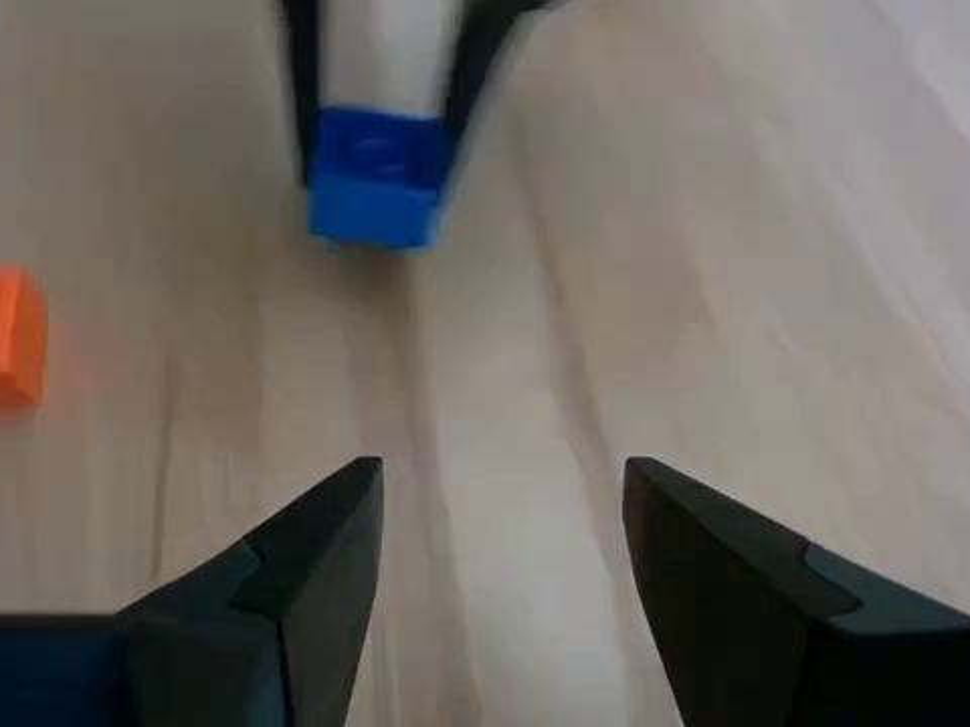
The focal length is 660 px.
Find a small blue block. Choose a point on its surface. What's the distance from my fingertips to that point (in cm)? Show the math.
Where the fingertips would meet: at (504, 478), depth: about 10.9 cm
Small blue block: at (380, 164), depth: about 16.5 cm
Ahead = object depth - fingertip depth = 16.5 - 10.9 = 5.6 cm
Right of the fingertips: about -2.6 cm
Down from the fingertips: about -6.9 cm
Distance = sqrt(ahead^2 + right^2 + down^2) = sqrt(5.6^2 + (-2.6)^2 + (-6.9)^2) = 9.3 cm
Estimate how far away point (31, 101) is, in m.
0.22
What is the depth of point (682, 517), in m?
0.08
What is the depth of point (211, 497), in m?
0.16
